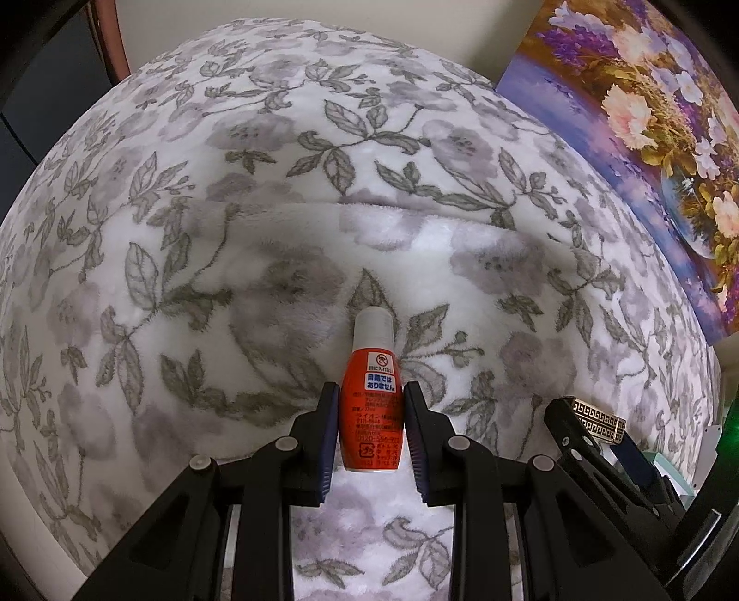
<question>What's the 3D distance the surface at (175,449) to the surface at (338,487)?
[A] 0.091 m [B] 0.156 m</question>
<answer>[A]</answer>
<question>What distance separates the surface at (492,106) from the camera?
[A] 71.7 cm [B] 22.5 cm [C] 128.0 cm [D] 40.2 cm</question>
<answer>[B]</answer>
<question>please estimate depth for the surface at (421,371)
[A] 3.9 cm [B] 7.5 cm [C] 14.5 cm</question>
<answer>[C]</answer>
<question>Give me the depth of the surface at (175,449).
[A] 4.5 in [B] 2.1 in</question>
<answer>[A]</answer>
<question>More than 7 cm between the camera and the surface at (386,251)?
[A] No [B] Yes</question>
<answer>[B]</answer>
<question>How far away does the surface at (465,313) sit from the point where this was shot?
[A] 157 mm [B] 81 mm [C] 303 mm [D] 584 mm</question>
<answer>[A]</answer>
